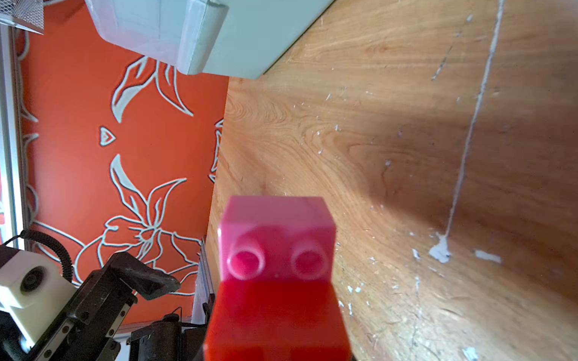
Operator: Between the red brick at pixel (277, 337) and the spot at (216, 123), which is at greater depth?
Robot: The more distant is the spot at (216, 123).
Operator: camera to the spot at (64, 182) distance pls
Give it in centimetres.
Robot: Close to 61.7 centimetres.
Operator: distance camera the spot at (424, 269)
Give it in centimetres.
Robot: The camera is 14.1 centimetres from the spot at (424, 269).
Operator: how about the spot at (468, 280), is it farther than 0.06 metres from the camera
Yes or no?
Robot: yes
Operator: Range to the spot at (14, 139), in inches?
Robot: About 21.4 inches from the camera.
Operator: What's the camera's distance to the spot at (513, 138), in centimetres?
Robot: Roughly 11.4 centimetres from the viewpoint.
